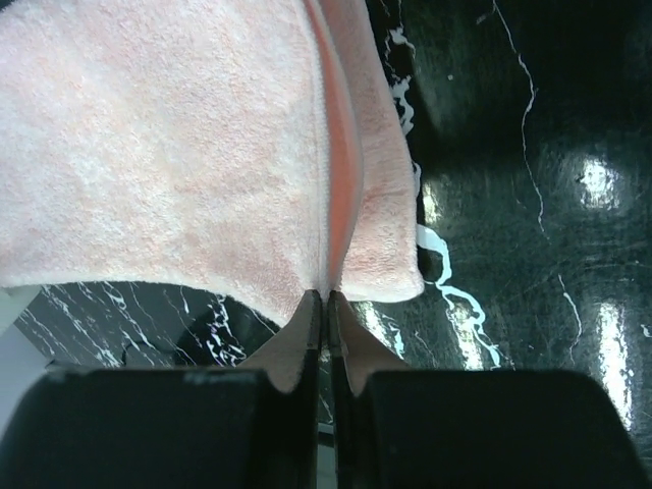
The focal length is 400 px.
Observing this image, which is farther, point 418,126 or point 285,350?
point 418,126

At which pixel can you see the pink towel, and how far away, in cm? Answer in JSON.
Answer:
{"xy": [163, 143], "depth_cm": 22.5}

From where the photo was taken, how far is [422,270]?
0.20m

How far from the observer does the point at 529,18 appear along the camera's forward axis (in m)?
0.12

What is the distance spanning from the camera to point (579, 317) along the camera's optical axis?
0.17m

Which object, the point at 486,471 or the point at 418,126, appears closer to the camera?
the point at 486,471

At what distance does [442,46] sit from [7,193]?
1.046 feet

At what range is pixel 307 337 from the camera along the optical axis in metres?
0.10

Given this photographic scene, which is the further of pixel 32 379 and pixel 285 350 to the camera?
pixel 285 350

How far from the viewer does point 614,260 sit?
0.15 m

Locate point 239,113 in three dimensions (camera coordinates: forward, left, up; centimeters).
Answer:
(19.2, 4.4, 6.5)

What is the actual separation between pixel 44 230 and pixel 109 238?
0.05 meters

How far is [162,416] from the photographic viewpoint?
0.03 m

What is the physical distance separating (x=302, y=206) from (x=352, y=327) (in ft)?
0.36

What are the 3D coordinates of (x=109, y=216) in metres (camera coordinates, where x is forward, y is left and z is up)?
(0.283, 0.158, 0.023)

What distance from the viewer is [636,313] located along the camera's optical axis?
16.2 cm

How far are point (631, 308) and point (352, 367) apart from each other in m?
0.14

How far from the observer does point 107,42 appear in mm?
198
